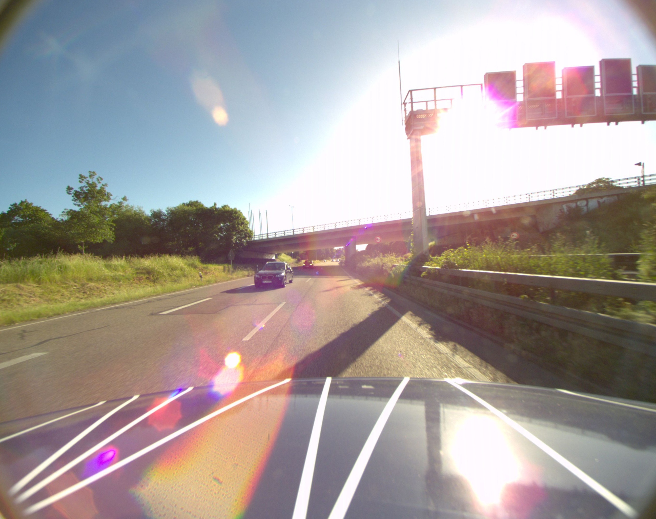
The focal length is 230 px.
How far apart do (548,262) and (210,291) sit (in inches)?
591

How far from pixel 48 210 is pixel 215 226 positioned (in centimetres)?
4837

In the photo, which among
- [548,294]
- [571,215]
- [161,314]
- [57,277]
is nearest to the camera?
[548,294]

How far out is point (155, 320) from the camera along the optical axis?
6934 millimetres

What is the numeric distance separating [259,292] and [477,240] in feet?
142

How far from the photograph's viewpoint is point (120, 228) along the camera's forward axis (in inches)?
1516

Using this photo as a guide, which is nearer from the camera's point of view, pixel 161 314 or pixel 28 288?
pixel 161 314

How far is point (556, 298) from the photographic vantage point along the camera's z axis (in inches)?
136

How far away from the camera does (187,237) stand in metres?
44.5

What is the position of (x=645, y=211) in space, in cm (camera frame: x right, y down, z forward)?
(2687, -426, 1959)

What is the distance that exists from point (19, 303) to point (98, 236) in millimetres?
10528

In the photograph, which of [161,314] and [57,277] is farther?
[57,277]

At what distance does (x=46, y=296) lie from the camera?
36.0ft

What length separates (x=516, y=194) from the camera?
29.4 m

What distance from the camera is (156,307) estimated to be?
922 cm

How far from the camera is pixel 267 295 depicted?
11153 mm

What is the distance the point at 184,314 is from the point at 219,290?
6.79 meters

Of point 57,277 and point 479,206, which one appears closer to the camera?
point 57,277

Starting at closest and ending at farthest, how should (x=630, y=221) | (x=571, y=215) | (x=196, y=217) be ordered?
1. (x=630, y=221)
2. (x=571, y=215)
3. (x=196, y=217)

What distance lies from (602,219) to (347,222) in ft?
96.6

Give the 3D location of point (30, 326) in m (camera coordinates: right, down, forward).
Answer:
(-9.04, 1.93, 6.98)

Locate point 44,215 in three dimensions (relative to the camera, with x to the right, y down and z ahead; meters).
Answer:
(-66.98, -11.00, 54.23)

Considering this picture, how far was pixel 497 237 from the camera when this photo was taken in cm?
3704
